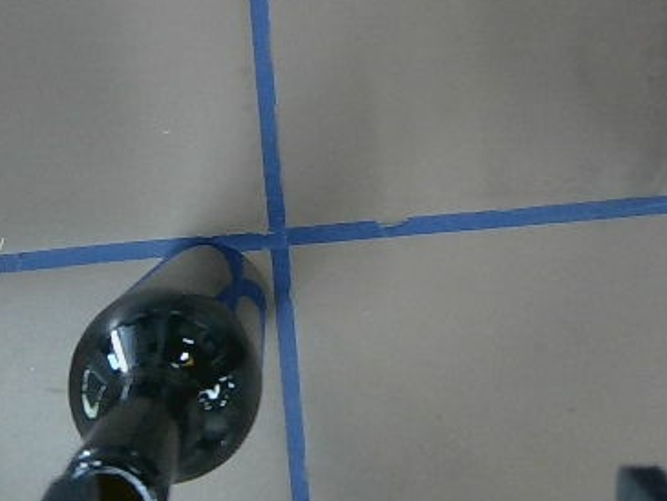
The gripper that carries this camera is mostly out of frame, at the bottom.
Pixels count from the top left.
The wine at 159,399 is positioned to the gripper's left.
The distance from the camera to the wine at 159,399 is 10.8 inches.
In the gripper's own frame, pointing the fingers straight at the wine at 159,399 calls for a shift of 2.1 inches to the left and 0.9 inches down.
